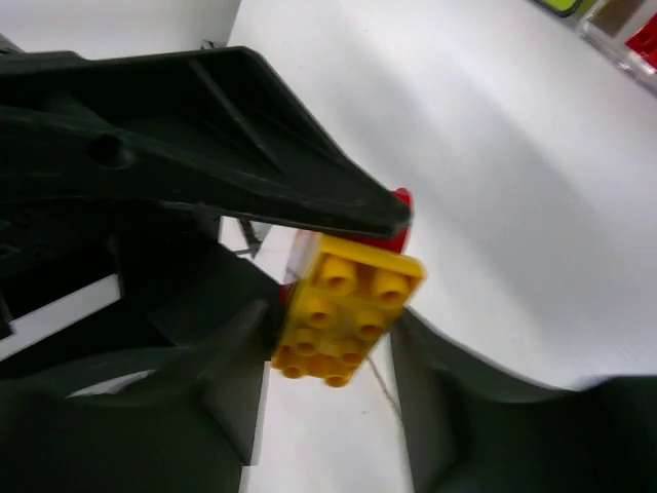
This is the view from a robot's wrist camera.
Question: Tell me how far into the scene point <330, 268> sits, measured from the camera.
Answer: Approximately 11 cm

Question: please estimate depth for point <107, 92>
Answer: Approximately 11 cm

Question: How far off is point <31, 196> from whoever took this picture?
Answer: Approximately 9 cm

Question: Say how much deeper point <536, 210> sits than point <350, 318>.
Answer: Approximately 17 cm

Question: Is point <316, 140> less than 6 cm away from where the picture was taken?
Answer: Nope

